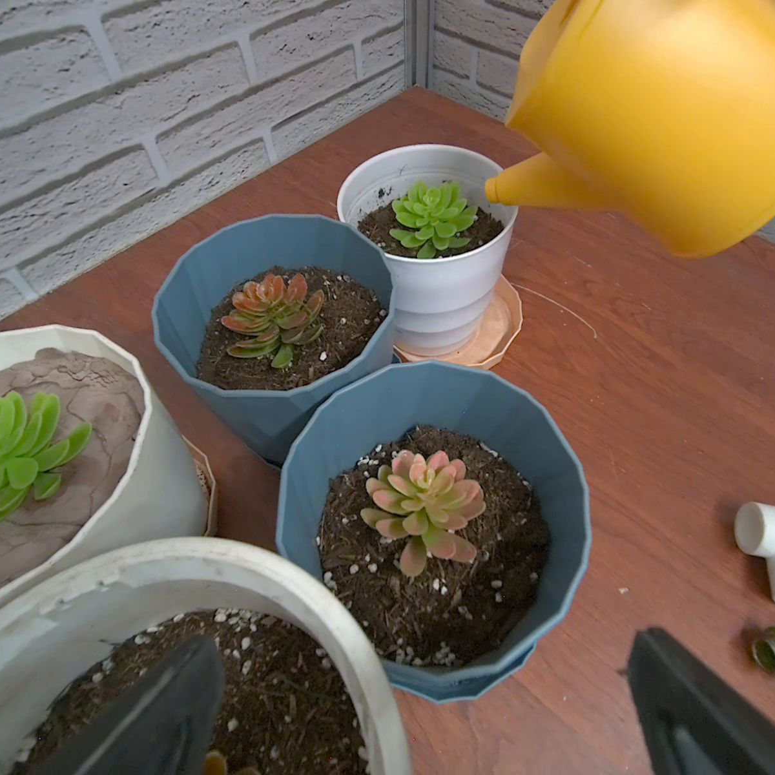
**Looking at the image, how far left or right of the fingertips is the wide round white plastic pot near (156, 504), in cm? Return JSON. Use signs: + is left.**
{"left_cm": 13.3}

**In gripper-forward terms, how far away is the wide round white plastic pot near (156, 504) from the tips, in cm? Return JSON.**
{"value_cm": 10.6}

